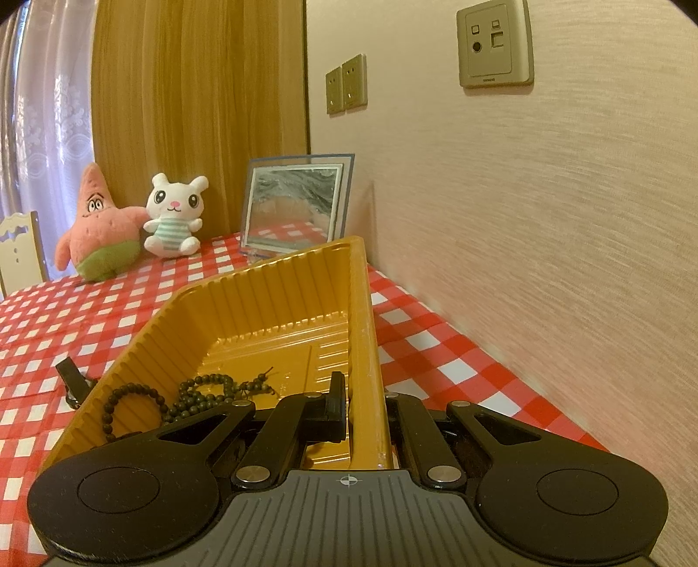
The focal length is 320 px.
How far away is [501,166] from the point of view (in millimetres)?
234

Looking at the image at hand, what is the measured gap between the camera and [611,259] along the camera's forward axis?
16.1 centimetres

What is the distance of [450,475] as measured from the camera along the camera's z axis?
5.6 cm

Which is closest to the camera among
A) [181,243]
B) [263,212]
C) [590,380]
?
[590,380]

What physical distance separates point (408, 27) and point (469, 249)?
0.887ft

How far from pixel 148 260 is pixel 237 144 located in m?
0.311

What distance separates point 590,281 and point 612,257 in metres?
0.027

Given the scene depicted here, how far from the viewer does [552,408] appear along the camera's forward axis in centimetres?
21.8

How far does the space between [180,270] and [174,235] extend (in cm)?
8.4

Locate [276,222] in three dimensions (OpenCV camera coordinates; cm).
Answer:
(-11.6, -12.5, 49.9)

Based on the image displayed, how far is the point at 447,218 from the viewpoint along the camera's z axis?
1.052 ft

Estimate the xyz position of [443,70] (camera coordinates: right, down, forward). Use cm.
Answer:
(9.2, -22.9, 25.4)

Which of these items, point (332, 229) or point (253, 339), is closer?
point (253, 339)

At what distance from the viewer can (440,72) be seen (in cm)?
25.9

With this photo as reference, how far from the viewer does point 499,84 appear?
0.654 ft

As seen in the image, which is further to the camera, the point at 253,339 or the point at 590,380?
the point at 253,339

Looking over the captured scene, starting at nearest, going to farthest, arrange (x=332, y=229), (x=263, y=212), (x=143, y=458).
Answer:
(x=143, y=458), (x=332, y=229), (x=263, y=212)

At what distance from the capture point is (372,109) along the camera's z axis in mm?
402

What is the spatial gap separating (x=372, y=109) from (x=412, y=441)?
1.479 feet

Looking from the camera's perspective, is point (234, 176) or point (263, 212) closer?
point (263, 212)

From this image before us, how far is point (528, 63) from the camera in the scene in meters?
0.165

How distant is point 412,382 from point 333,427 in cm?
19.1

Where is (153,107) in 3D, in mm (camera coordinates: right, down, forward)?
(-413, -407, 504)
